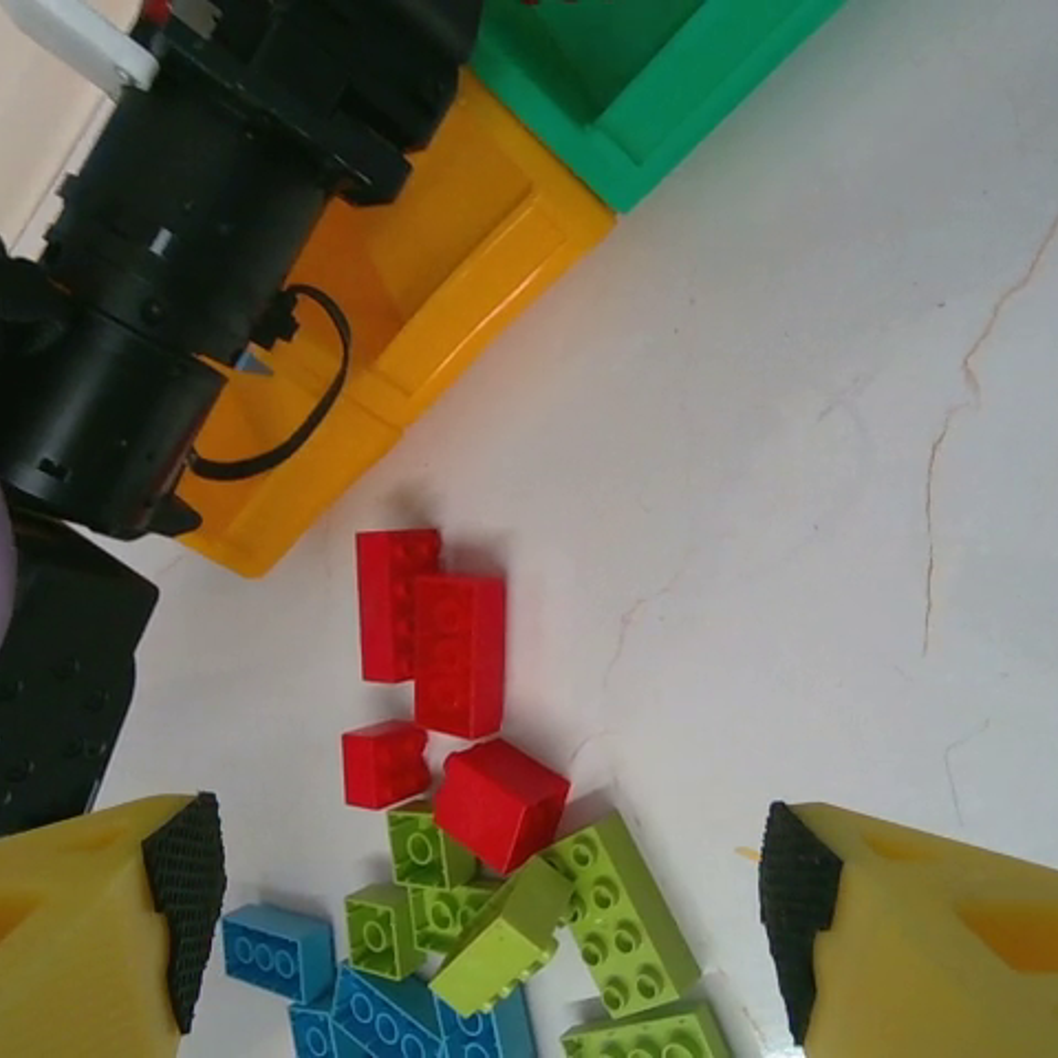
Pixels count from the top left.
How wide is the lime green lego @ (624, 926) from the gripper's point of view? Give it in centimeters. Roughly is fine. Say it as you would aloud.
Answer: Three centimetres.
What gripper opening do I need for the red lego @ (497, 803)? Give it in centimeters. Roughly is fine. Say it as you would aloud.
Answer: Five centimetres.
